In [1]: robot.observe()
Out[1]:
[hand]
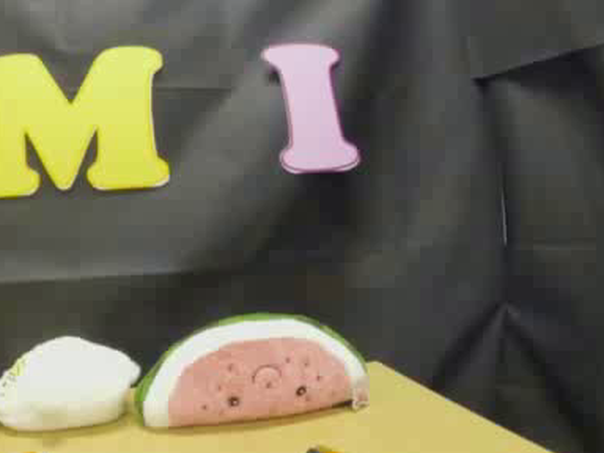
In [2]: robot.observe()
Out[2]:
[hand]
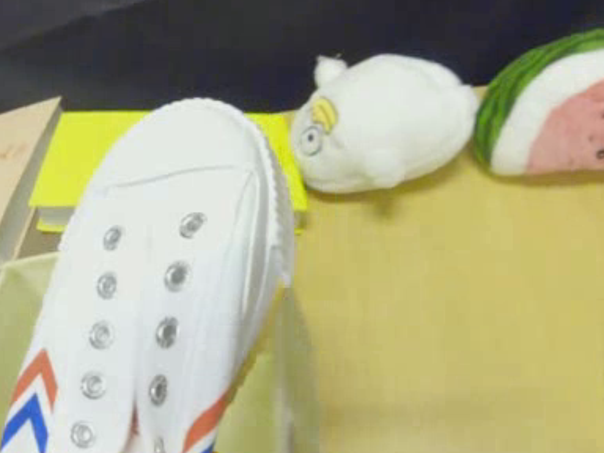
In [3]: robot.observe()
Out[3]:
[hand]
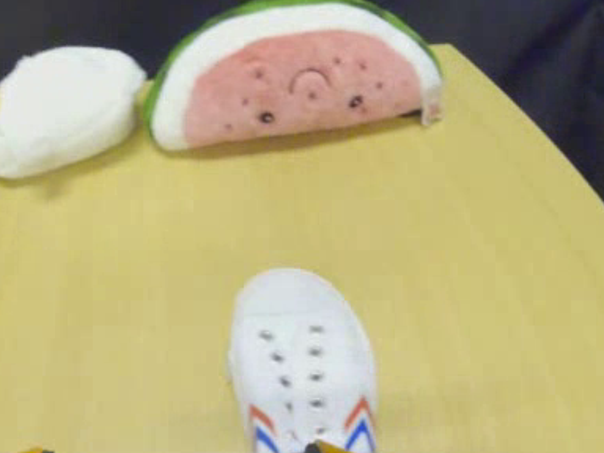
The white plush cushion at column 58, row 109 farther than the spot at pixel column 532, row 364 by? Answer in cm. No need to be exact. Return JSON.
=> {"answer_cm": 12}
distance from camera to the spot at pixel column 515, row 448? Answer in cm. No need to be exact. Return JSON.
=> {"answer_cm": 27}
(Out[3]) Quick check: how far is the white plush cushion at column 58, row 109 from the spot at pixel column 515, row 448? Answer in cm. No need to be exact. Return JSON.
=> {"answer_cm": 49}
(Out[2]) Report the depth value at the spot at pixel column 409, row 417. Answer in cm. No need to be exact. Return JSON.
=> {"answer_cm": 35}
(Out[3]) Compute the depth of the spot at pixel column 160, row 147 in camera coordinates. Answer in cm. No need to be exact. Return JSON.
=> {"answer_cm": 51}
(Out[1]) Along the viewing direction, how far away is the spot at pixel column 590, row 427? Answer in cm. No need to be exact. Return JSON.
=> {"answer_cm": 79}
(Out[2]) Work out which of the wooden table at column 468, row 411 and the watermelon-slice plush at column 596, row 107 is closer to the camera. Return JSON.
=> {"answer": "wooden table"}
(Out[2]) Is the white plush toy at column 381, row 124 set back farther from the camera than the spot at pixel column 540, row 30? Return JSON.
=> {"answer": false}
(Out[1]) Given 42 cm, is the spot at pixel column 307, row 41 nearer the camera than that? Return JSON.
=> {"answer": false}
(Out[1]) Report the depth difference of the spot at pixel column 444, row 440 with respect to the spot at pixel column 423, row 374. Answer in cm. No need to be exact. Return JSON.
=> {"answer_cm": -53}
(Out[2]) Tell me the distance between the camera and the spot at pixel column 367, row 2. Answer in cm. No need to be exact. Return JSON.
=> {"answer_cm": 63}
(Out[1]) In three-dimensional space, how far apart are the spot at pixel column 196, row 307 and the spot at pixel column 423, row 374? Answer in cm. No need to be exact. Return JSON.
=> {"answer_cm": 50}
